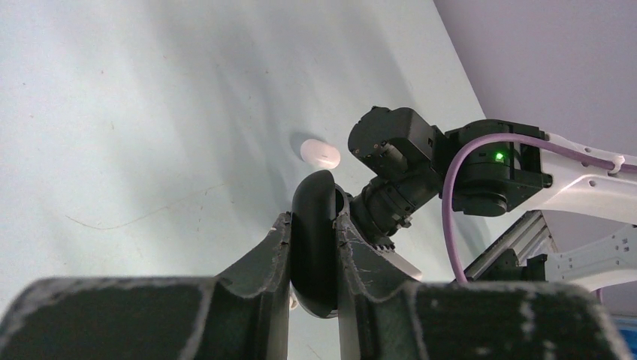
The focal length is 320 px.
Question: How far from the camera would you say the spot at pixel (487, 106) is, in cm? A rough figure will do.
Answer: 87

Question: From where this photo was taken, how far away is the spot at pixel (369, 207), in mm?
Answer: 366

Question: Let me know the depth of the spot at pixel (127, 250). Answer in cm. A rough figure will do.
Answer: 34

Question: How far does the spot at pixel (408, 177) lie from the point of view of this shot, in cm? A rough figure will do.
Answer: 34

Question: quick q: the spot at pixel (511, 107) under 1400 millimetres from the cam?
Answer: Yes

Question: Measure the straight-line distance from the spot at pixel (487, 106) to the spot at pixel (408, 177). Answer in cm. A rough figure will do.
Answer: 67

